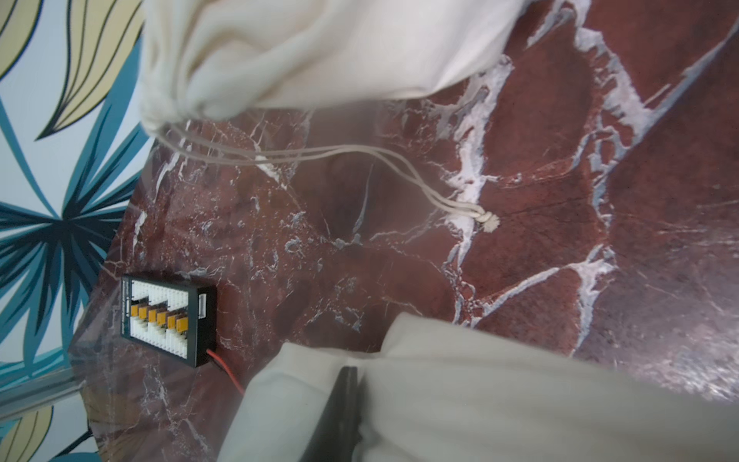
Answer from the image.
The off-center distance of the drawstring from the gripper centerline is 10.0 cm left.
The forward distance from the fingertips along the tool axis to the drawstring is 16.7 cm.
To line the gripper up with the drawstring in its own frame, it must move 3.8 cm up.
